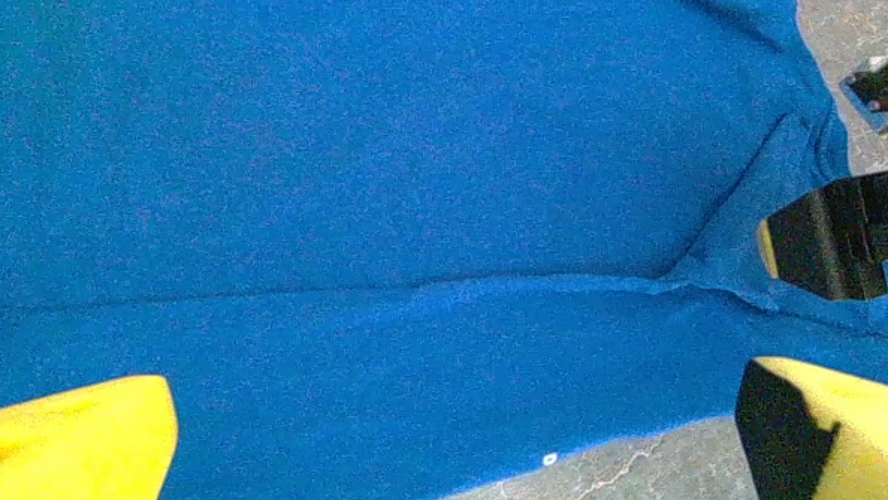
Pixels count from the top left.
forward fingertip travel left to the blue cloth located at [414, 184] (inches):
9
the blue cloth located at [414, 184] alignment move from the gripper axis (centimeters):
left: 2, down: 9
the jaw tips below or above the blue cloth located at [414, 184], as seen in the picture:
below
